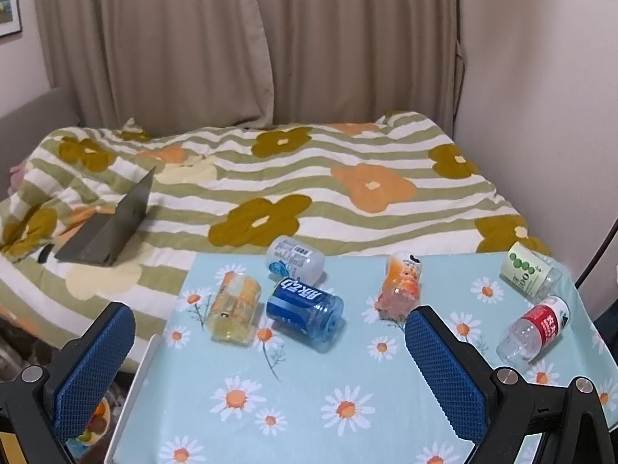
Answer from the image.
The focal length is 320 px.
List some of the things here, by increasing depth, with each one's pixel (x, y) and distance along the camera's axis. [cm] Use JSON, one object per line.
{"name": "clear plastic bottle", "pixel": [536, 279], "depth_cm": 37.5}
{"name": "blue plastic bottle", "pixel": [316, 314], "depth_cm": 38.1}
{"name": "yellow plastic bottle", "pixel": [229, 319], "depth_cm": 39.0}
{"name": "clear plastic bottle", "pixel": [286, 257], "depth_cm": 47.4}
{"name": "black laptop", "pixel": [100, 241], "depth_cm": 91.3}

